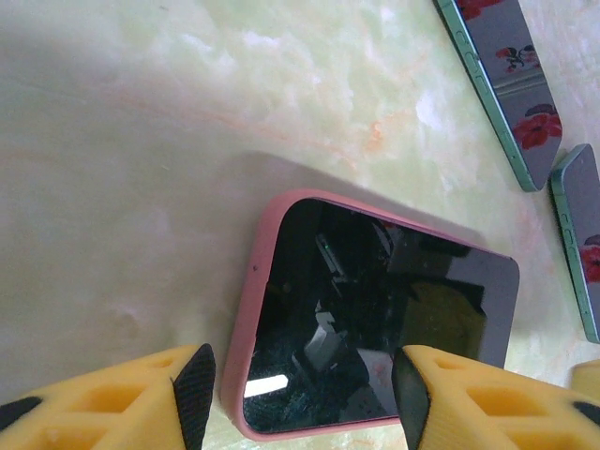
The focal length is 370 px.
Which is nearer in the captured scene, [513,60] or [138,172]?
[138,172]

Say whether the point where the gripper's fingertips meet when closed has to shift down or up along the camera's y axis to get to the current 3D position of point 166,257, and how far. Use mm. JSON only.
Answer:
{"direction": "up", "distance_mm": 21}

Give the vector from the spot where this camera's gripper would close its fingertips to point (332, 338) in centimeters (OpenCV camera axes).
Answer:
(0.9, 0.6, 1.9)

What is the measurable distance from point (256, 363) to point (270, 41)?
0.104 meters

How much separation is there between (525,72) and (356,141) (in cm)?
15.1

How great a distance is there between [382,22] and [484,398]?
154 mm

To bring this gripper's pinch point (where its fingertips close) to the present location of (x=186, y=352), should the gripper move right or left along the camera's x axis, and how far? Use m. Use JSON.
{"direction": "left", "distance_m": 0.027}

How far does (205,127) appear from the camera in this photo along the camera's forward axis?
0.110m

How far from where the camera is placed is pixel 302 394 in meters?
0.109

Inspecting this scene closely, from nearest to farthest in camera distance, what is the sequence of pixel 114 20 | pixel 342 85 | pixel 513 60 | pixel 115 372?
pixel 115 372 → pixel 114 20 → pixel 342 85 → pixel 513 60

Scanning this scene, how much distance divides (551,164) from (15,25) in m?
0.283

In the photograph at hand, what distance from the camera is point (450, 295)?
0.487ft

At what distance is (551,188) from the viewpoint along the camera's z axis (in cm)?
25.5

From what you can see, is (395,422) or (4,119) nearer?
(4,119)

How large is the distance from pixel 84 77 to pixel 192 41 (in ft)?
0.108

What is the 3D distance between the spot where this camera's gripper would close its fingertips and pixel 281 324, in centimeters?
1.2

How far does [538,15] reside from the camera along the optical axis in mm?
266

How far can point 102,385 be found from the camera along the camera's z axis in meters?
0.069

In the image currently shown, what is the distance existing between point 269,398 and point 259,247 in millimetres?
43

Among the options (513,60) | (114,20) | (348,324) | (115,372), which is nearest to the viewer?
(115,372)

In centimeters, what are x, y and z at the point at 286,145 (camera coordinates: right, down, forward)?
(-0.5, -2.7, 12.7)

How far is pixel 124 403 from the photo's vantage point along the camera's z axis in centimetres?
7.0

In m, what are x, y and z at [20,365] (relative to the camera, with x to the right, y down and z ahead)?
(-0.062, 0.031, 0.080)

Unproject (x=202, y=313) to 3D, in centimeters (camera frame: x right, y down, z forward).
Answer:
(-2.8, 2.6, 10.6)

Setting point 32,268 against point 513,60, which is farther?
point 513,60

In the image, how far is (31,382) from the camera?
0.267ft

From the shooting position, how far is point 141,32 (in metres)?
0.100
